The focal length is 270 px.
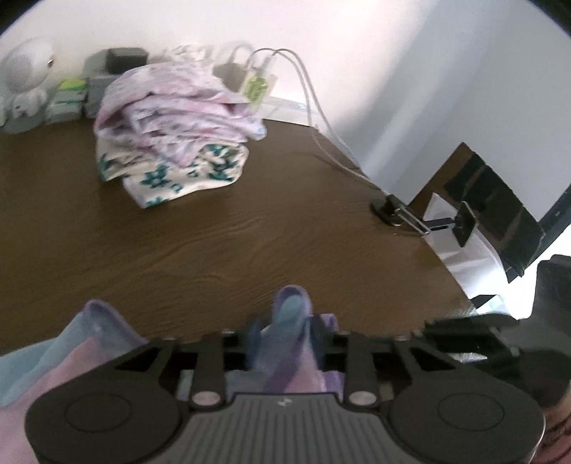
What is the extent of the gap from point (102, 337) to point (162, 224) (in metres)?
0.112

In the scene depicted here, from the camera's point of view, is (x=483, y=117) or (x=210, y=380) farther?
(x=483, y=117)

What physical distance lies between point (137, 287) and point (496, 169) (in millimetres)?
1164

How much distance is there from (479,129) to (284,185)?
3.275 ft

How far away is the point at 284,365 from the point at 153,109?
20.8 cm

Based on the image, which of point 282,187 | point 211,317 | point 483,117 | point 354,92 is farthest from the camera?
point 483,117

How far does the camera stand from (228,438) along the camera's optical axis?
0.152ft

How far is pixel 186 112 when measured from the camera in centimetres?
18.6

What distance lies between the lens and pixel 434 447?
0.129 feet

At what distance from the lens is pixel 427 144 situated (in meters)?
0.957

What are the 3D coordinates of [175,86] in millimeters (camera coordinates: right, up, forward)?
(-95, 148, 181)

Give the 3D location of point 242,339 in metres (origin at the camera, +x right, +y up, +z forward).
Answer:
(-0.017, -0.031, 0.099)

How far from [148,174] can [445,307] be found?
0.383 meters

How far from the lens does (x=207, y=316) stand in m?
0.177

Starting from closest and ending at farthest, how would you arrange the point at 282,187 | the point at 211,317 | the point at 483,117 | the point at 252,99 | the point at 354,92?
the point at 211,317 → the point at 282,187 → the point at 252,99 → the point at 354,92 → the point at 483,117

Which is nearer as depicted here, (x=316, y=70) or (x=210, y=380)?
(x=210, y=380)

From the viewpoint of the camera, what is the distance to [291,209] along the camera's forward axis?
29.7 centimetres

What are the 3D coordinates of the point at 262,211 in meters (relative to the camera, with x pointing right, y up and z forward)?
(-0.025, 0.048, 0.272)

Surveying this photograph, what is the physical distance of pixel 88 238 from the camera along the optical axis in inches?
6.60

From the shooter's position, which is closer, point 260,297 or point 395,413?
point 395,413

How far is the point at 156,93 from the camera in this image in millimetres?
170

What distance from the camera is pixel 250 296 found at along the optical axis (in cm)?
20.2

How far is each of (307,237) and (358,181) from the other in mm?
215
